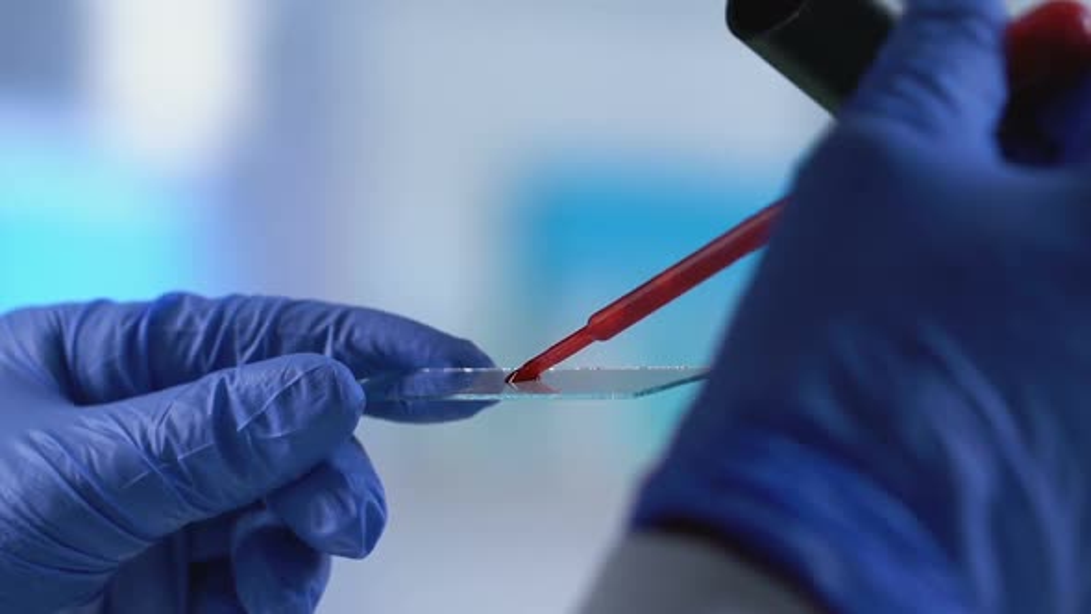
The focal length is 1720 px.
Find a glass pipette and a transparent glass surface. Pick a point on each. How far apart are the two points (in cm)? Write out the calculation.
Glass pipette: pixel (659, 293), depth ≈ 30.3 cm
Transparent glass surface: pixel (527, 389), depth ≈ 31.6 cm
Offset across the image ≈ 2.9 cm
Depth offset = 31.6 - 30.3 = 1.3 cm
Distance = √(offset across the image² + depth offset²) = √(2.9² + 1.3²) = 3.2 cm
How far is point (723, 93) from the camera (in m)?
0.47
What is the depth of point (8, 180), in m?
0.44
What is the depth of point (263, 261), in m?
0.45
